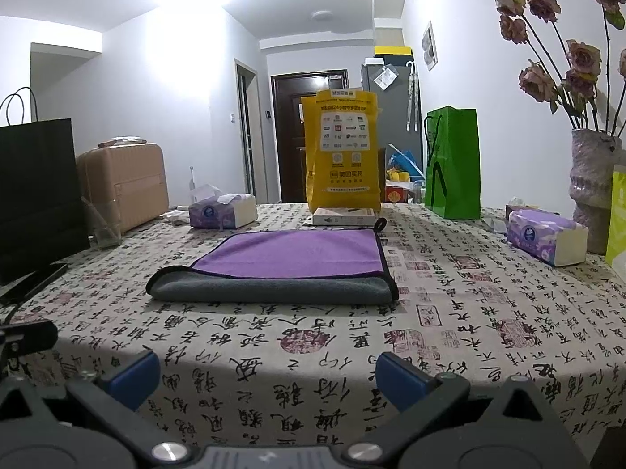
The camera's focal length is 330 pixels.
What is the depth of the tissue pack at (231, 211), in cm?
79.6
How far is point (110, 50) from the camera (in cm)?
282.4
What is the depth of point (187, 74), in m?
2.805
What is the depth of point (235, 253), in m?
0.545
